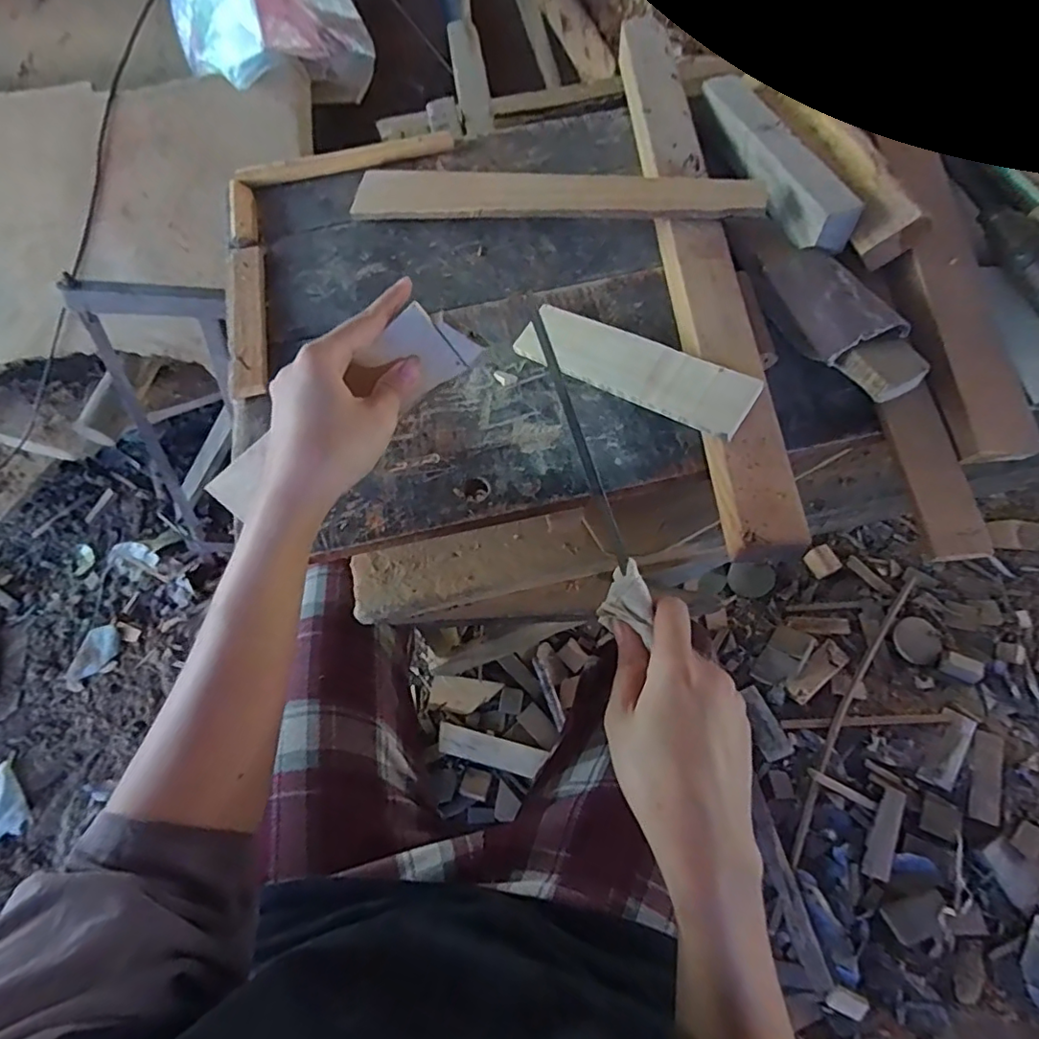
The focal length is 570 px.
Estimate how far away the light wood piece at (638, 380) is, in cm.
43.8
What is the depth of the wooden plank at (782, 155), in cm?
49.1
